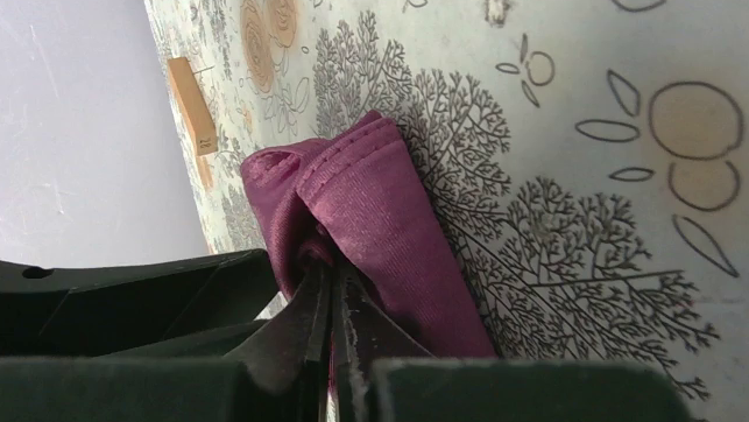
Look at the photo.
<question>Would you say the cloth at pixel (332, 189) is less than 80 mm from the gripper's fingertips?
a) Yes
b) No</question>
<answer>a</answer>
